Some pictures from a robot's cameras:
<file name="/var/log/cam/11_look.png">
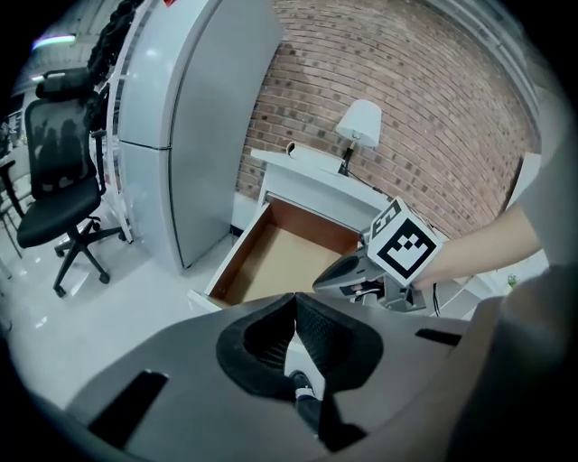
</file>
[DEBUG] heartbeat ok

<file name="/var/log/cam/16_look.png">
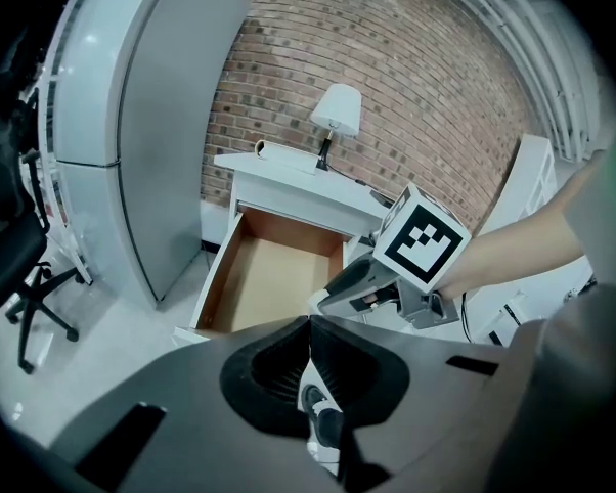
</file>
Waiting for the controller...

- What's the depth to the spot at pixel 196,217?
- About 81.8 centimetres
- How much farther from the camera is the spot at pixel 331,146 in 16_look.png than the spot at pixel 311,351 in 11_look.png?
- 64.4 centimetres
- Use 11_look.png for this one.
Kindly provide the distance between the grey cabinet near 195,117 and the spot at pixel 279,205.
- About 48.2 centimetres
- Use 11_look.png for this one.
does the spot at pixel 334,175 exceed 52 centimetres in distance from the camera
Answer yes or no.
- No
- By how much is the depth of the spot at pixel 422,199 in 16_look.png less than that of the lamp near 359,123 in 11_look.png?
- 35.3 centimetres
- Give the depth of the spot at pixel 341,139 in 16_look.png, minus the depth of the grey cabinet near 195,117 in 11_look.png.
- 33.9 centimetres
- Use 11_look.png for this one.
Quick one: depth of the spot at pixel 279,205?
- About 37.9 centimetres
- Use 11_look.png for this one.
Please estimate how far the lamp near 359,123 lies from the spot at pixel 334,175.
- About 36.2 centimetres
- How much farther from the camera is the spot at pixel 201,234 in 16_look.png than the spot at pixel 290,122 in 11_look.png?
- 25.0 centimetres
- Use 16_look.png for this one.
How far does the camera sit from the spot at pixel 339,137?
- About 69.7 centimetres
